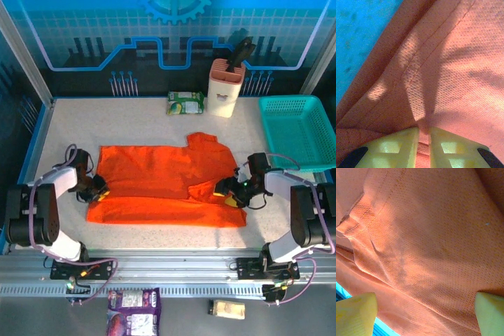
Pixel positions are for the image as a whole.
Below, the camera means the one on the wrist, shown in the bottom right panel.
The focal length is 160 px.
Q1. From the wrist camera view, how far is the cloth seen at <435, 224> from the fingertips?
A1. 1.8in.

